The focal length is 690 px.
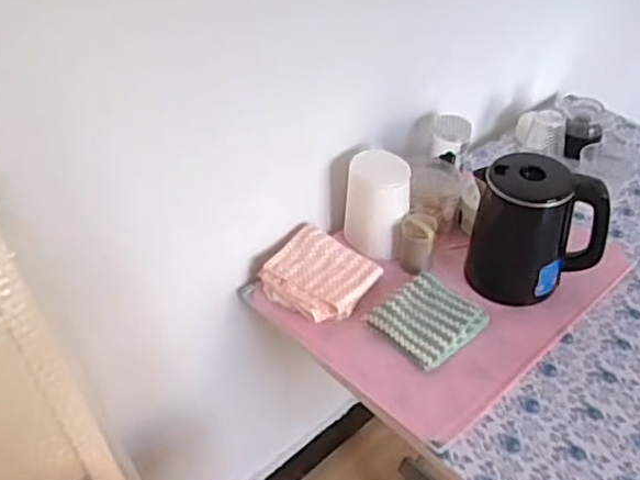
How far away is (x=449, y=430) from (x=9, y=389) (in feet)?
1.514

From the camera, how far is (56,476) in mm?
712

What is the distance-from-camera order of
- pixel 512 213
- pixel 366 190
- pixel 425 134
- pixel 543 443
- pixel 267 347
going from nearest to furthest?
pixel 543 443
pixel 512 213
pixel 366 190
pixel 425 134
pixel 267 347

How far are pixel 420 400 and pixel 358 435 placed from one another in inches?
25.24

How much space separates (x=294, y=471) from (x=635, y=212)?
0.819m

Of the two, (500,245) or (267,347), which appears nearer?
(500,245)

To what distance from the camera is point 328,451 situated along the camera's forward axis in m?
1.418

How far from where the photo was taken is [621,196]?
45.34 inches

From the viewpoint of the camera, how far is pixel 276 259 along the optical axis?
0.955m

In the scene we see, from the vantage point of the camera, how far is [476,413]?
0.795 meters

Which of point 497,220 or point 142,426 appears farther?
point 142,426

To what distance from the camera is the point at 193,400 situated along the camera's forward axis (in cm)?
115.8

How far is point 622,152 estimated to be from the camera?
1.268 m

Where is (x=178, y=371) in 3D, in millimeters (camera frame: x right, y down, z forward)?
(-239, 224, 1177)

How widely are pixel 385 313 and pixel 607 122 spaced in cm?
74.2

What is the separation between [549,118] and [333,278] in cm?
52.1

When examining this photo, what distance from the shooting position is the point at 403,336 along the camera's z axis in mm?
868

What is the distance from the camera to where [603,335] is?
0.897 metres

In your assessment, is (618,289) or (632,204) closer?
(618,289)

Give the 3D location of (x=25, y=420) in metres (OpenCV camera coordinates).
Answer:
(-0.280, 0.172, 0.669)

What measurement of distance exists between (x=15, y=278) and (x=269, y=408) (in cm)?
78.2

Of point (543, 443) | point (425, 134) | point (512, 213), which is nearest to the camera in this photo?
point (543, 443)

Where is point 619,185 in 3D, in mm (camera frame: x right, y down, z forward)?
(516, -94, 1163)
